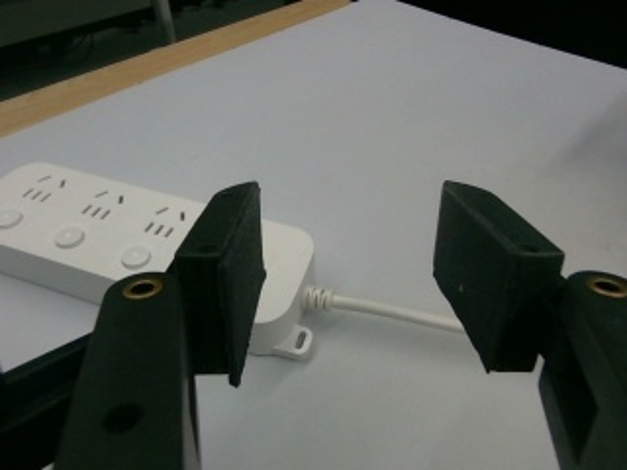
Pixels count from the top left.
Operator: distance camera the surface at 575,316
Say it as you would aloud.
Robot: Seven centimetres.
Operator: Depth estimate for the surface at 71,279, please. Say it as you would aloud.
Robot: Twenty-three centimetres.
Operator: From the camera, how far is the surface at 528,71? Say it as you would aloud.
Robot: Forty-eight centimetres.
